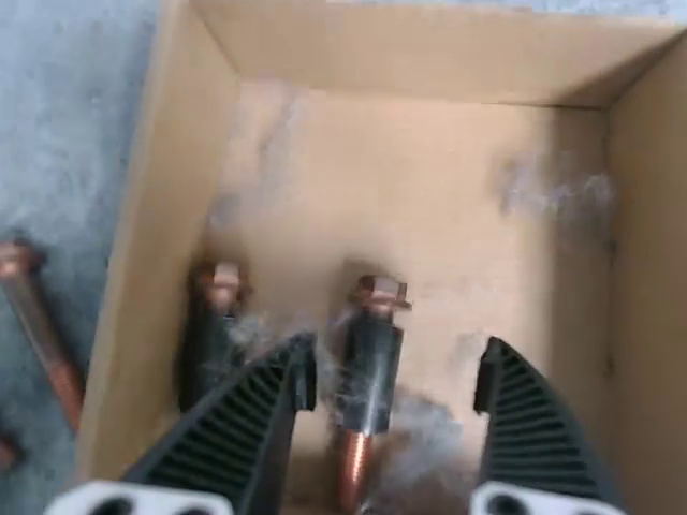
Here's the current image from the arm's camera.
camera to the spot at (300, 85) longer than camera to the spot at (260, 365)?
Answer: Yes.
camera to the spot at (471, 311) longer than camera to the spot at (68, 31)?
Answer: No.
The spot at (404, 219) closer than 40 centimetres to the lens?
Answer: Yes.
